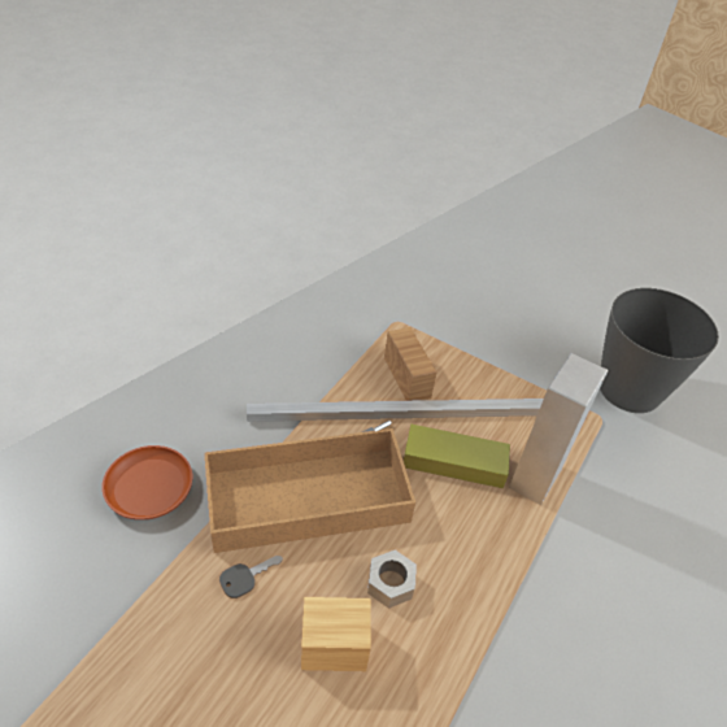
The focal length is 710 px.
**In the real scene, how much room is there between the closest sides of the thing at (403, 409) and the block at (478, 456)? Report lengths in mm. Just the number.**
21

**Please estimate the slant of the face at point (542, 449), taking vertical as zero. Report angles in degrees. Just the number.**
0

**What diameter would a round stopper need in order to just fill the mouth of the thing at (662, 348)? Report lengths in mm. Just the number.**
88

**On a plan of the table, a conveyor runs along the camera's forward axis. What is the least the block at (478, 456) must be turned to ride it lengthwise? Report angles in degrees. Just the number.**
83

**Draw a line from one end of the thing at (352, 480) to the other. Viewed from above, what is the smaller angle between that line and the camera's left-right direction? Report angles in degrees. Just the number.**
12

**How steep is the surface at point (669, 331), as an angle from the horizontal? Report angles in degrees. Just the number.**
80

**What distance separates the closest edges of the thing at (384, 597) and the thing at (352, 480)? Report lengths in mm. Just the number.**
29

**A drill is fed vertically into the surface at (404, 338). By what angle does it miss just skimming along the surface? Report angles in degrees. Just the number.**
90

